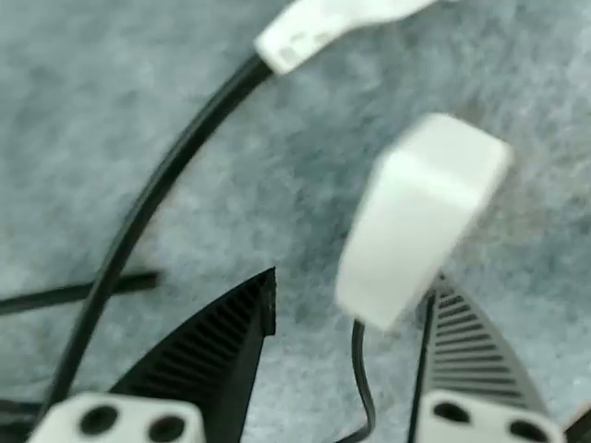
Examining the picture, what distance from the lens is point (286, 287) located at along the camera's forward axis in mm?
128

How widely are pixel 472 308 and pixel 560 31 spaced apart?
0.213ft

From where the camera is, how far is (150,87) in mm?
89

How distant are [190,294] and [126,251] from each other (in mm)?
24

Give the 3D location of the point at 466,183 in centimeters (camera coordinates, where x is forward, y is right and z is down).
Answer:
(8.3, 3.4, -0.8)

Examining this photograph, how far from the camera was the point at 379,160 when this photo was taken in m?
0.103

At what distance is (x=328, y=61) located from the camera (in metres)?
0.088

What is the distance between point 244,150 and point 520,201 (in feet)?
0.250

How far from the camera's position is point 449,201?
0.083m

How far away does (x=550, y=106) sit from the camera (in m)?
0.098

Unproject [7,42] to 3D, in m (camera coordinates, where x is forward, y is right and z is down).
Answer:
(0.081, -0.056, -0.035)

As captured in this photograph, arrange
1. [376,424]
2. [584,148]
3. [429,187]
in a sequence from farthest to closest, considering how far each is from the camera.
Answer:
[376,424], [584,148], [429,187]

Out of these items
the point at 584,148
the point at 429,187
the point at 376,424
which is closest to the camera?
the point at 429,187

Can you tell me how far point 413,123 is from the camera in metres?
0.098

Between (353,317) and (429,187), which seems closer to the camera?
(429,187)

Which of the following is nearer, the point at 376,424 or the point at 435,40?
the point at 435,40

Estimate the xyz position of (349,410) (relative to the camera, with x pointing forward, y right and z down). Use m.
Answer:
(0.174, 0.023, 0.078)

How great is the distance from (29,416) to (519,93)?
0.190 metres

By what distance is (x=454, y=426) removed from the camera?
0.069m

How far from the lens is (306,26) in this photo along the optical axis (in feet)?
0.275

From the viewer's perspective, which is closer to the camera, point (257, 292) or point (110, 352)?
point (257, 292)

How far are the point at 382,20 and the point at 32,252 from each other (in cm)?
10.5

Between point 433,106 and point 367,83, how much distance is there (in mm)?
17
